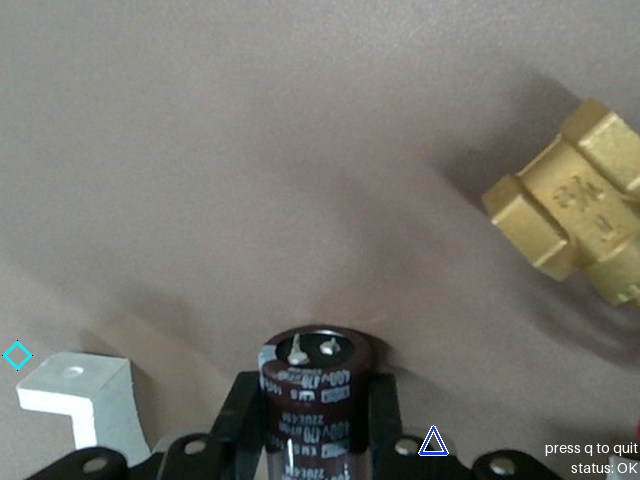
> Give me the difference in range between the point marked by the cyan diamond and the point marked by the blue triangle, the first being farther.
2.0 inches.
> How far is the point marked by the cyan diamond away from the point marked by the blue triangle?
5.8 inches.
